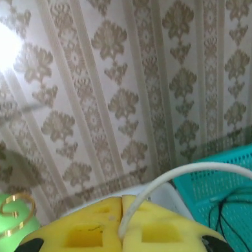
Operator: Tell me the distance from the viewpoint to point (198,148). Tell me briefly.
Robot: The scene depth at point (198,148) is 670mm.
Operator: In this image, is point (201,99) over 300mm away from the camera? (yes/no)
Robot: yes
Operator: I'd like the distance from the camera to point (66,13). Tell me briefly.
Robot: In camera coordinates, point (66,13) has a depth of 407mm.
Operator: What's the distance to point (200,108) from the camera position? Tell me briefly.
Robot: The camera is separated from point (200,108) by 606mm.
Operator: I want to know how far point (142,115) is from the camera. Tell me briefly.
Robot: The picture puts point (142,115) at a depth of 561mm.
